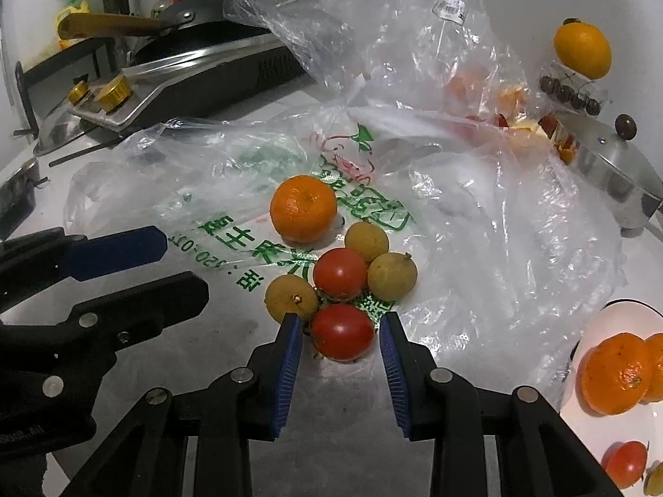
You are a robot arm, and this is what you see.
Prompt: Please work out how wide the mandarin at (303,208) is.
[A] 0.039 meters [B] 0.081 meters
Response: A

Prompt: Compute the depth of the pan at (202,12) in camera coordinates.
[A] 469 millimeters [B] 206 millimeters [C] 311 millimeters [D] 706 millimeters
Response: C

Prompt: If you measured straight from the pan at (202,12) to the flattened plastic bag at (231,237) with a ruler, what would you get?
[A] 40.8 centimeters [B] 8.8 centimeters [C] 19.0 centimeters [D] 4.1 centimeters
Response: A

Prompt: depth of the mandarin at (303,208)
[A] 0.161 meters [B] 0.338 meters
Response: A

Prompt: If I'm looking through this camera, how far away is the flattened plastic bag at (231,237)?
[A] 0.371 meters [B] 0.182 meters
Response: B

